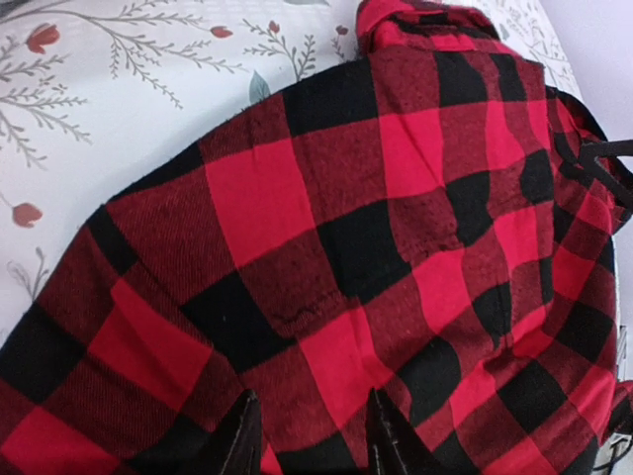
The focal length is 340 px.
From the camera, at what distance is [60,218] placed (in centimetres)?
9.5

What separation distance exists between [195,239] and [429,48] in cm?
14.7

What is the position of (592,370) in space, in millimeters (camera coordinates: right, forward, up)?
(197, 167, -97)

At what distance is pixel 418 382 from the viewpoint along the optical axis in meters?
0.141

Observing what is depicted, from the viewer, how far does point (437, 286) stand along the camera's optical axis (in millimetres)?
164

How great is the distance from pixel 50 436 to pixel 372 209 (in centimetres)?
15.4

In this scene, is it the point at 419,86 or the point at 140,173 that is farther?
the point at 419,86

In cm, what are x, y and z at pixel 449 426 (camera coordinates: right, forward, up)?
(8.0, 16.5, -11.3)

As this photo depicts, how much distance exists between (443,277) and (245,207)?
0.109m

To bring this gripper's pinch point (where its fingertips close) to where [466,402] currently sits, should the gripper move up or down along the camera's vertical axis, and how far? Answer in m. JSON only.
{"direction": "down", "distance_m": 0.051}

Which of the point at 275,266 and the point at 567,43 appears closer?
the point at 275,266

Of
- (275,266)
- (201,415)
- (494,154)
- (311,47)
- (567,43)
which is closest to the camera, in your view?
(201,415)

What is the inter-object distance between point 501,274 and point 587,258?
0.385 feet

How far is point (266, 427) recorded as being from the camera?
0.107m

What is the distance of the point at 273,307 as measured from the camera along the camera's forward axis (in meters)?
0.117

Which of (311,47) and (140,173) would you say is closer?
(140,173)

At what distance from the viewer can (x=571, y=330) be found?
19.8 centimetres

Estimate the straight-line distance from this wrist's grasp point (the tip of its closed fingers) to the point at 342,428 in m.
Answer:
0.034

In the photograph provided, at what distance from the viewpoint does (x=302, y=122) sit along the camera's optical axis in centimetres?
12.5

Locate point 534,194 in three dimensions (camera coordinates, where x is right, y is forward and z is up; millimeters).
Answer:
(149, 194, 26)

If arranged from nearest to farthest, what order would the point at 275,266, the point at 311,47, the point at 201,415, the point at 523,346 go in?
the point at 201,415
the point at 275,266
the point at 311,47
the point at 523,346

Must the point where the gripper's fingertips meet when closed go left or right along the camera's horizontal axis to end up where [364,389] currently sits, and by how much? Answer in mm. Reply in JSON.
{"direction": "right", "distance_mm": 21}

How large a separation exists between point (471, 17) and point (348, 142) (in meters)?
0.162

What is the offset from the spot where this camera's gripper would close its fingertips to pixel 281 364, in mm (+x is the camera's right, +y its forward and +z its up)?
(-12, 20, 5)

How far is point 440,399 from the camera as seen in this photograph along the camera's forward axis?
150mm

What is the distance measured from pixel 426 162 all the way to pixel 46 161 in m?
0.160

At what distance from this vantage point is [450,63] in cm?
14.6
